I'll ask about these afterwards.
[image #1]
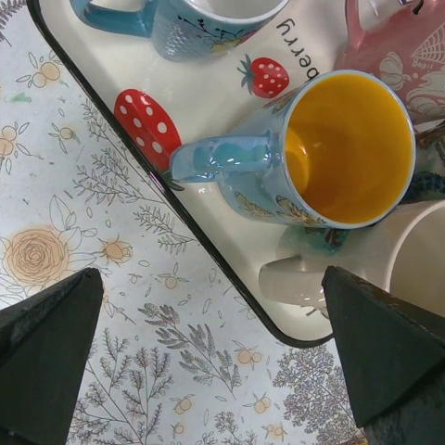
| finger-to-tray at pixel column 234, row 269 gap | 0.171 m. |
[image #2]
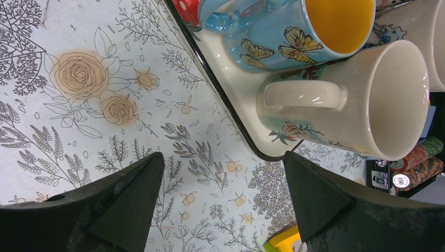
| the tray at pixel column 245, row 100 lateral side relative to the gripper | Right. |
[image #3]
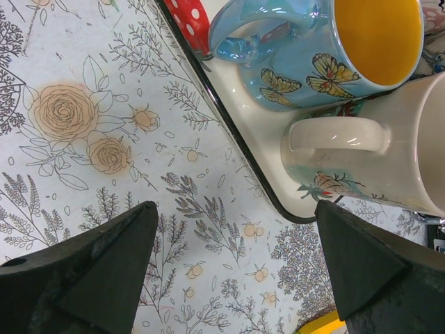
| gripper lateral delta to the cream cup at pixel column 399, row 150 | 0.094 m right. |
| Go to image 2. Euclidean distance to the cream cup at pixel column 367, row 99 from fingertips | 0.104 m. |
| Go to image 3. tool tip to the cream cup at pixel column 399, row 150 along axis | 0.038 m. |
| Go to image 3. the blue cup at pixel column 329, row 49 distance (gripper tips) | 0.105 m. |
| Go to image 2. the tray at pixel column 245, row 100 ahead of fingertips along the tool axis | 0.117 m. |
